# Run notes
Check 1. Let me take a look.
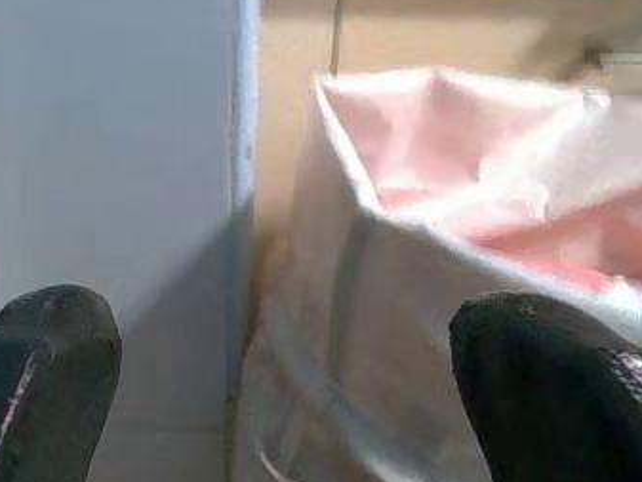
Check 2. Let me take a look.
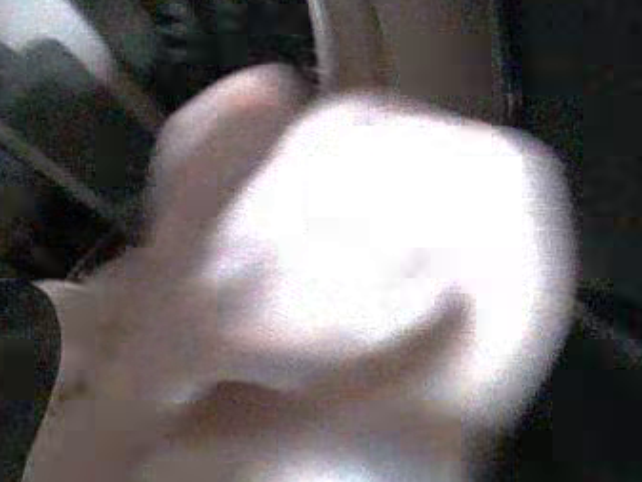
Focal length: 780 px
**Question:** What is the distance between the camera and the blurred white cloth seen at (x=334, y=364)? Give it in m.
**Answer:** 0.088

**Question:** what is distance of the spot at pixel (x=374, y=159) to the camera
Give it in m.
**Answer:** 0.094

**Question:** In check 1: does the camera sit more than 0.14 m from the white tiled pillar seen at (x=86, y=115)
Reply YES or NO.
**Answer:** YES

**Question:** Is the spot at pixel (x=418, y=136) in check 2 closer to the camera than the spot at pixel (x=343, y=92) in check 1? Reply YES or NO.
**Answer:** YES

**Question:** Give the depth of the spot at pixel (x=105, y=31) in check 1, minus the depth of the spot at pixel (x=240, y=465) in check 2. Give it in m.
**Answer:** 0.230

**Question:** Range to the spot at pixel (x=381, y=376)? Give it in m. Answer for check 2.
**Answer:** 0.086

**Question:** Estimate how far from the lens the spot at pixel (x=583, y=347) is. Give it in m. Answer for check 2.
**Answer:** 0.084

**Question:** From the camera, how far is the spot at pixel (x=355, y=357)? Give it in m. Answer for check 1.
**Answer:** 0.336

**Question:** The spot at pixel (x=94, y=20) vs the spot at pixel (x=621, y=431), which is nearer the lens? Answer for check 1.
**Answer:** spot at pixel (x=621, y=431)

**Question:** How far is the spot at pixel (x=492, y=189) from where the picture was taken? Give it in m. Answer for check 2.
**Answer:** 0.087

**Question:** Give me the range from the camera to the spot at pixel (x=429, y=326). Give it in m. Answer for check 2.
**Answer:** 0.086

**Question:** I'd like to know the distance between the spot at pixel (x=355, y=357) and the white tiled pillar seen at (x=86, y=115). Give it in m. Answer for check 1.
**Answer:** 0.161

